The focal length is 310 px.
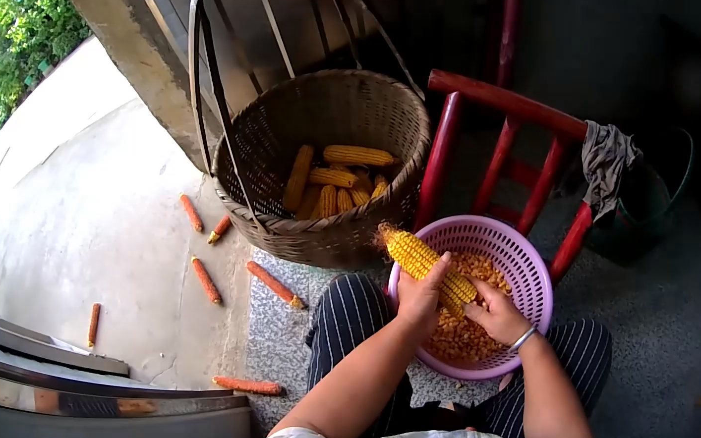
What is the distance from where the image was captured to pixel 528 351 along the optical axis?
12.63 inches

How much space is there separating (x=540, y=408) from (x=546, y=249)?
0.702 m

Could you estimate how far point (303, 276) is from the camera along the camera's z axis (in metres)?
0.910

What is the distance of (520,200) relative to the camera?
499mm

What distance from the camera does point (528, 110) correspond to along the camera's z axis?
1.296 feet

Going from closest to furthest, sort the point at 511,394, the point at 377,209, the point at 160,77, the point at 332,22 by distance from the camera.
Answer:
the point at 511,394 < the point at 377,209 < the point at 332,22 < the point at 160,77

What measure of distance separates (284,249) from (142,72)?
739 millimetres

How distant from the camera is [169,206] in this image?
44.66 inches

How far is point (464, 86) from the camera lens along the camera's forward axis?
1.392 ft

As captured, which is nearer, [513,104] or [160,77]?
[513,104]

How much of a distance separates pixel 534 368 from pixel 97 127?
283.6cm

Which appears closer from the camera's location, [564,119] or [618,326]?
[564,119]

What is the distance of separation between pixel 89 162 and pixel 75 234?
577 mm

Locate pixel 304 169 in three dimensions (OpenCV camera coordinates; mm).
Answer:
(-139, -151, 918)

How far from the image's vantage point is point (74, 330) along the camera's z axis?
0.903m

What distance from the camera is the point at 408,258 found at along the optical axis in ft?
1.412

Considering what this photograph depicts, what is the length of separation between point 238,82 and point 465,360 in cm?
86.8

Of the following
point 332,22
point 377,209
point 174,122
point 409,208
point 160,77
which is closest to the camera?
point 377,209

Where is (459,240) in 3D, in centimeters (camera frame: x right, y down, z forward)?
(21.1, 4.1, 56.7)

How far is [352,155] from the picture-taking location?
0.910 m

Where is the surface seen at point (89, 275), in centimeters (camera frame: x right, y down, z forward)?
(-125.7, 25.4, 104.9)

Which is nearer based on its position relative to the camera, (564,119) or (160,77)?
(564,119)

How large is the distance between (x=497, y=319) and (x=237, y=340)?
76.2 centimetres
